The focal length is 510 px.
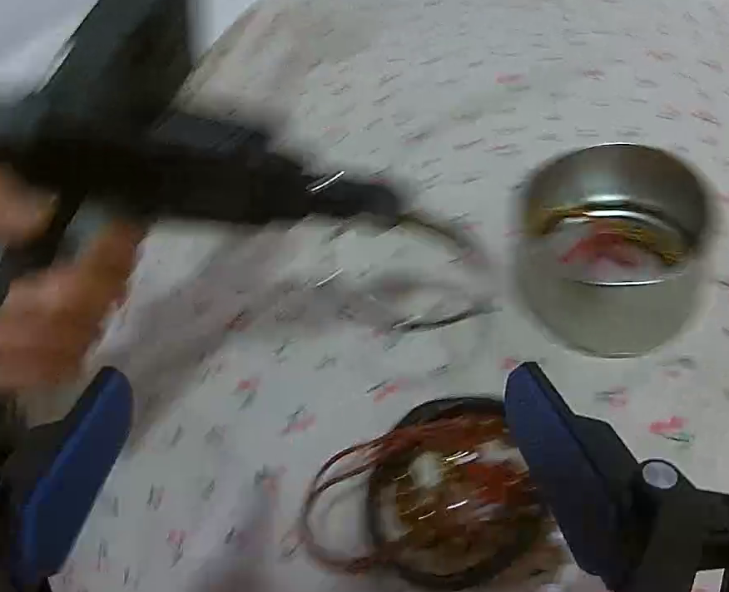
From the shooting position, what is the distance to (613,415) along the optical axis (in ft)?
0.650

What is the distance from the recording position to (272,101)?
473 millimetres

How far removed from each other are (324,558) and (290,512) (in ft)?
0.085

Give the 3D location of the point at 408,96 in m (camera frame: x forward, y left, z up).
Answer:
(0.410, -0.039, 0.167)

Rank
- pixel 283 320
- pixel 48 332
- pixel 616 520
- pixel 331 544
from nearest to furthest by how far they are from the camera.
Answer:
pixel 616 520 → pixel 48 332 → pixel 331 544 → pixel 283 320

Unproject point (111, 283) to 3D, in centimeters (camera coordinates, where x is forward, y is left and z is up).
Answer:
(17.7, 9.5, 0.3)

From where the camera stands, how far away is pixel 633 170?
0.773 ft

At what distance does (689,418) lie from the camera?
0.180 meters

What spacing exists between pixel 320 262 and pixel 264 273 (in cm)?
4.1

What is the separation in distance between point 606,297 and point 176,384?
0.224m

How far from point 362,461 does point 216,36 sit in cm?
41.5

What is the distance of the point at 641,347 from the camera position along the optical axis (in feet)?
0.649

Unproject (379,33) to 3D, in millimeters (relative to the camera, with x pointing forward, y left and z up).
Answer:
(557, -22, 312)

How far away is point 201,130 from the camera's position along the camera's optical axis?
145 millimetres

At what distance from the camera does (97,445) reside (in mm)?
92

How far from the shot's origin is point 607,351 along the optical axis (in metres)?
0.205

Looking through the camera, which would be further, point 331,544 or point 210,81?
point 210,81

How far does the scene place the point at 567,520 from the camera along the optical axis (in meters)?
0.087

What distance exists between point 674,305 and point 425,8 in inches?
21.28

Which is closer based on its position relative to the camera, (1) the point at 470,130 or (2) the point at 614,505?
(2) the point at 614,505

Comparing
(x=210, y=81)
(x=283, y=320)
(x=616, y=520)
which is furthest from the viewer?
(x=210, y=81)

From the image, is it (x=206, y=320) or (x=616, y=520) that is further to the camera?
(x=206, y=320)

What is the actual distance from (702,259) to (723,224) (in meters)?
0.085
